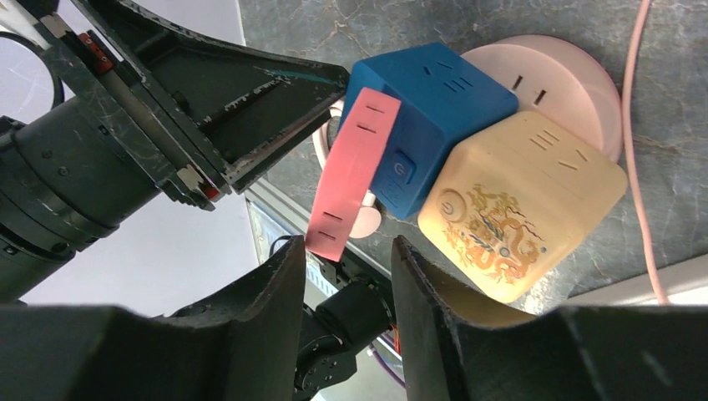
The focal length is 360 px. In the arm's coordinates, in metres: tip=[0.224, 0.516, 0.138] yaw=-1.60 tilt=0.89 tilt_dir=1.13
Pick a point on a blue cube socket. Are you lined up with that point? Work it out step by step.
Blue cube socket: pixel (456, 100)
Spot straight below the gripper: (408, 208)
Gap right in the image ≈ 0.003 m
Gap up in the image ≈ 0.048 m
Image right, in the arm's axes = (cos(yaw), sin(yaw)) = (cos(-1.60), sin(-1.60)) = (-0.029, -1.000)
Image up, in the arm's axes = (-sin(yaw), cos(yaw)) = (1.000, -0.029)
Move = gap right × image right + gap up × image up = 0.003 × (-0.029, -1.000) + 0.048 × (1.000, -0.029) = (0.048, -0.004) m
New position = tip + move = (0.224, 0.516) + (0.048, -0.004) = (0.272, 0.512) m
Length of the move = √(0.048² + (-0.004)²) = 0.048 m
Lined up (within 0.02 m)? 0.048 ≥ 0.02, so no
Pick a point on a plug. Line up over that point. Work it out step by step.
Plug: pixel (561, 85)
Spot straight below the gripper: (408, 208)
Gap right in the image ≈ 0.028 m
Gap up in the image ≈ 0.053 m
Image right, in the arm's axes = (cos(yaw), sin(yaw)) = (cos(-1.60), sin(-1.60)) = (-0.029, -1.000)
Image up, in the arm's axes = (-sin(yaw), cos(yaw)) = (1.000, -0.029)
Move = gap right × image right + gap up × image up = 0.028 × (-0.029, -1.000) + 0.053 × (1.000, -0.029) = (0.052, -0.030) m
New position = tip + move = (0.224, 0.516) + (0.052, -0.030) = (0.276, 0.486) m
Length of the move = √(0.052² + (-0.030)²) = 0.060 m
Lined up before moving (within 0.02 m)? 0.060 ≥ 0.02, so no
